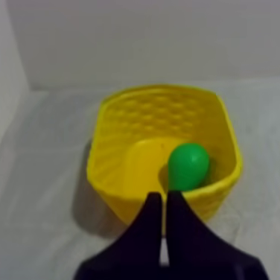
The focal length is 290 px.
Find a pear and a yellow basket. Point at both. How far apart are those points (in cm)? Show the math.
Pear: pixel (188, 165), depth ≈ 41.9 cm
Yellow basket: pixel (101, 134), depth ≈ 43.0 cm
Offset in the image plane ≈ 13.6 cm
Depth offset = 43.0 − 41.9 = 1.1 cm
Distance = √(offset in the image plane² + depth offset²) = √(13.6² + 1.1²) = 13.6 cm
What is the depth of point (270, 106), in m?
0.604
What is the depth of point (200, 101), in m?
0.479
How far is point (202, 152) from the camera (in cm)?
43.0
